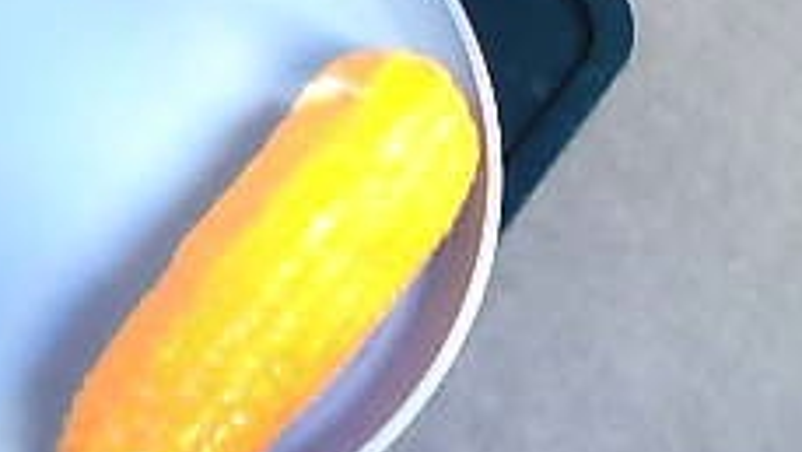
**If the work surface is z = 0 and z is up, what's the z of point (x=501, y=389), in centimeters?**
0.0 cm

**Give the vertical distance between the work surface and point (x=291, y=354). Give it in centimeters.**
4.6 cm

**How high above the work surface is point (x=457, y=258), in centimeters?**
3.3 cm

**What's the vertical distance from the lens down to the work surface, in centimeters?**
38.5 cm

